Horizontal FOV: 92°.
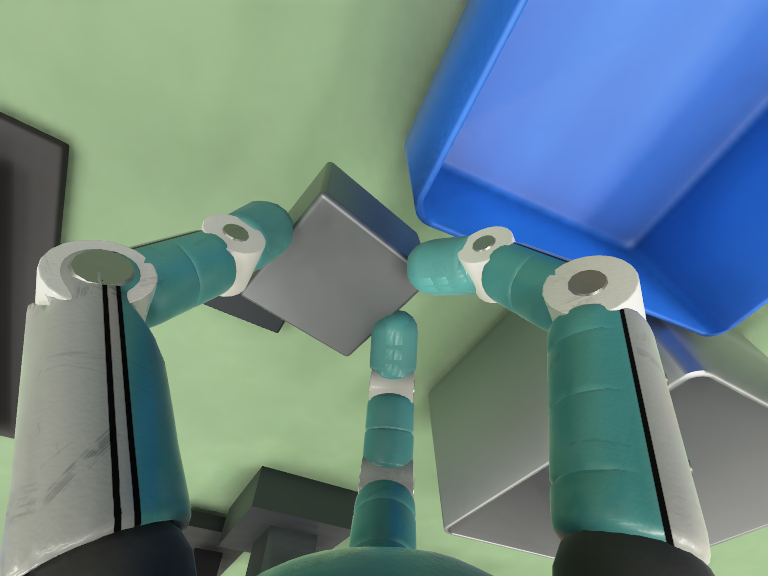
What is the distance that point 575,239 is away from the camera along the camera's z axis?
0.23 m

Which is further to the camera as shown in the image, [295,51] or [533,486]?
[533,486]

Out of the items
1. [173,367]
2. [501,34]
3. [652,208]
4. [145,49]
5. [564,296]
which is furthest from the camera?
[173,367]

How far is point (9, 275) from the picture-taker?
0.26m

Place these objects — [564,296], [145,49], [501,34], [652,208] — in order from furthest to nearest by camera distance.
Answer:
[652,208] → [145,49] → [501,34] → [564,296]

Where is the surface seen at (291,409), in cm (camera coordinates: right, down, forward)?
(-9.4, 12.3, 37.3)

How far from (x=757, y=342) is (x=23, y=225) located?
57.3 cm

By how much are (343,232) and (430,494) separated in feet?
1.54

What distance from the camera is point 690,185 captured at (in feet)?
0.76

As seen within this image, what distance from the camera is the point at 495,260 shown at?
96 millimetres

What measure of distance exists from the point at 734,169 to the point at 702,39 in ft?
0.24

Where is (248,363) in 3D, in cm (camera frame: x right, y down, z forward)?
(-12.2, 6.8, 33.2)

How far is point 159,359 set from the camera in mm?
65

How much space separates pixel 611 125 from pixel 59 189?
13.12 inches

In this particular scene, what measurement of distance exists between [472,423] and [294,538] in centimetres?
30.1

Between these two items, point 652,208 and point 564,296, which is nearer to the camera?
point 564,296

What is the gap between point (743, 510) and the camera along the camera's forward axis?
27.3 centimetres

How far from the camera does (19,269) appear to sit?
0.26 metres

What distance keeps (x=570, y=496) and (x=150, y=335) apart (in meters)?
0.07

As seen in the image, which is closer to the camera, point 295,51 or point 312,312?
point 312,312

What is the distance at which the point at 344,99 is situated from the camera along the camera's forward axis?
20.5 centimetres

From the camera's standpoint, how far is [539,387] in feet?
0.77

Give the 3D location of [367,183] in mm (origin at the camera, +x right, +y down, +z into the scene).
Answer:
(-10, -66, 234)
